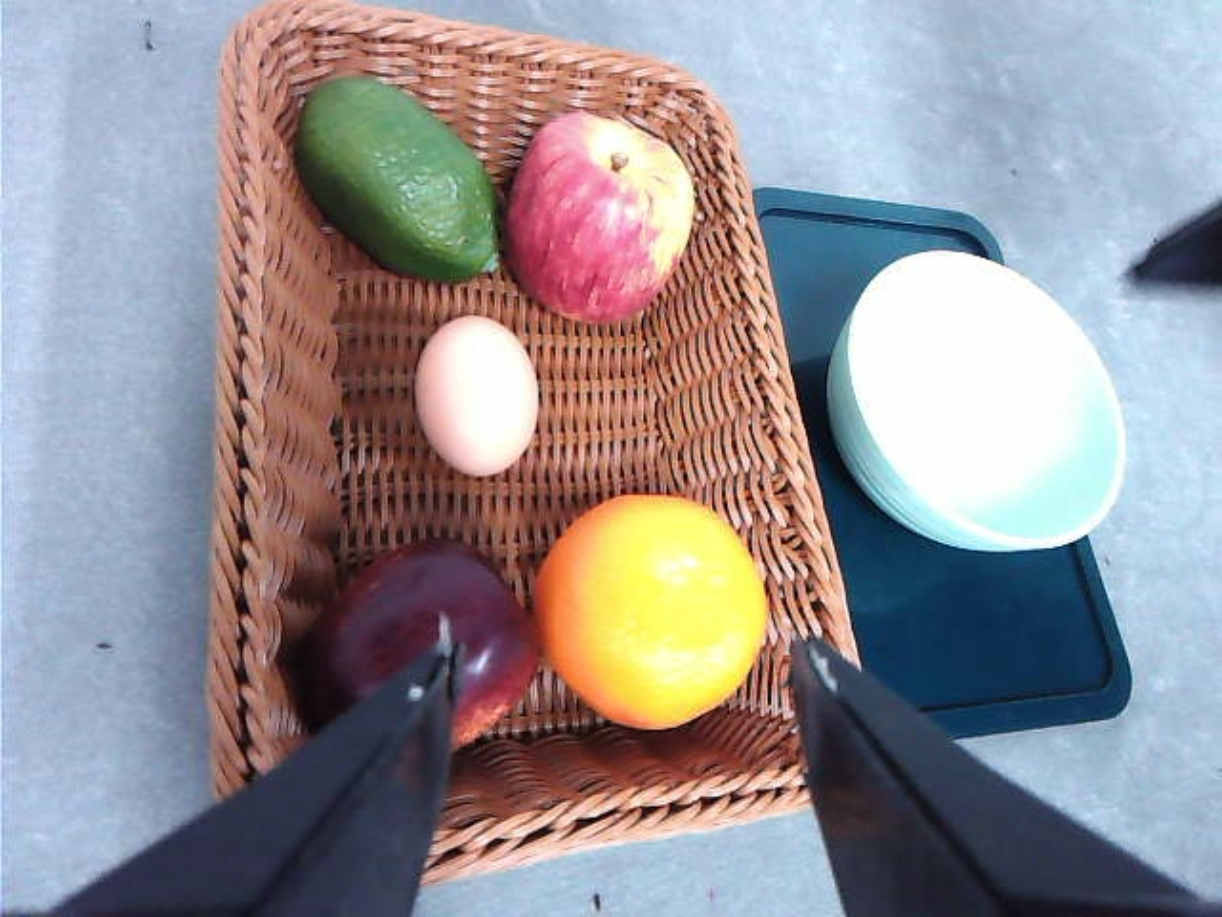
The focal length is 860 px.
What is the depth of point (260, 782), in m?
0.087
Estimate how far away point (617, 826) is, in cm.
24.8
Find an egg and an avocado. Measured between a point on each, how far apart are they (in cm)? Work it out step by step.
Egg: at (474, 396), depth ≈ 29.9 cm
Avocado: at (396, 176), depth ≈ 30.6 cm
Offset across the image ≈ 8.3 cm
Depth offset = 30.6 − 29.9 = 0.7 cm
Straight-line distance = √(offset across the image² + depth offset²) = √(8.3² + 0.7²) = 8.3 cm
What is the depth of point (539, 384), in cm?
35.5
